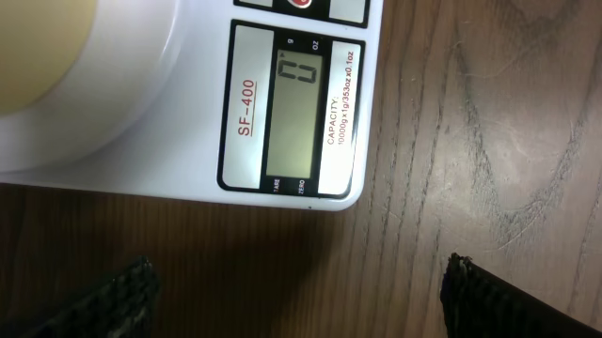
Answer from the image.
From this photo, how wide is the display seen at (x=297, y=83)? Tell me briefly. Edge to edge, the display seen at (x=297, y=83) spans 1.9 cm.
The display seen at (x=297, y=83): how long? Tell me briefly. Lengthwise, the display seen at (x=297, y=83) comes in at around 5.2 cm.
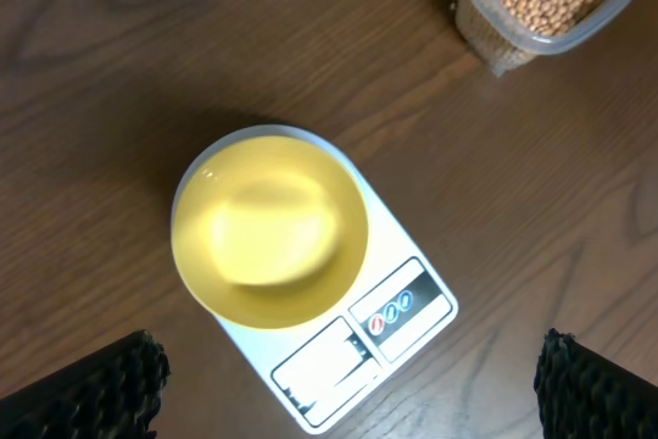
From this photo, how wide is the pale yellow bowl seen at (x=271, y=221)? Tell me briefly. Edge to edge, the pale yellow bowl seen at (x=271, y=221) spans 12.0 cm.
